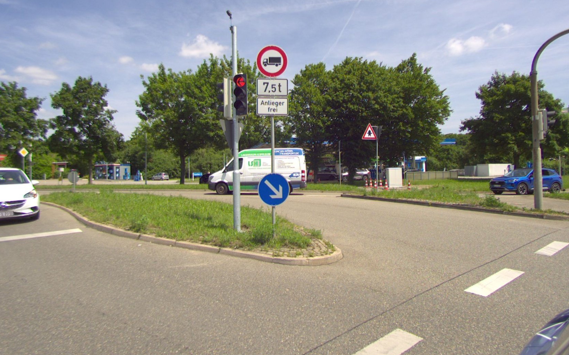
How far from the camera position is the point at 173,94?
3681 cm

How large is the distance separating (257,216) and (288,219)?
1.25 meters

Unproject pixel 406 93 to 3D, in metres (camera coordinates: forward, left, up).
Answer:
(30.68, -10.95, 7.22)

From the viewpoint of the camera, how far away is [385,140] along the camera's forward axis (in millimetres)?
31398

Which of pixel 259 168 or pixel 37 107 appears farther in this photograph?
pixel 37 107

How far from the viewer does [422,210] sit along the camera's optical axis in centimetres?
1149

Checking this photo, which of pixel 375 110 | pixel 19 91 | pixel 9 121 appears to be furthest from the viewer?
pixel 19 91

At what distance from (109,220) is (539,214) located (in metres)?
11.7

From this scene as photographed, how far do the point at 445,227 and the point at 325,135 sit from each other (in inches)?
900

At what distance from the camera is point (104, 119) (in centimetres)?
3596

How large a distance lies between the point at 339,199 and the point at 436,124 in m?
23.7

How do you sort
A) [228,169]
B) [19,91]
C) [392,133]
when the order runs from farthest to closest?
1. [19,91]
2. [392,133]
3. [228,169]

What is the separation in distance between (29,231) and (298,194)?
41.6 ft

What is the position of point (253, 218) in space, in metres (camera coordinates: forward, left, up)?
(8.69, 0.79, -1.00)

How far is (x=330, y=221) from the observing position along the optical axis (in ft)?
31.1

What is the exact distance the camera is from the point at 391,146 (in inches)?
1273

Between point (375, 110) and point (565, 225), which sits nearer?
point (565, 225)

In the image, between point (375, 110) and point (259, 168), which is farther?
point (375, 110)

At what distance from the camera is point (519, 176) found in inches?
831

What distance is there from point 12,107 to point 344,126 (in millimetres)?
35796

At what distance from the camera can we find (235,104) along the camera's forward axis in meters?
7.02

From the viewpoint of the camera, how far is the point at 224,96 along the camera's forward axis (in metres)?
7.43

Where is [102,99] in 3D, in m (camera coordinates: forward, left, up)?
(35.77, 19.58, 8.13)
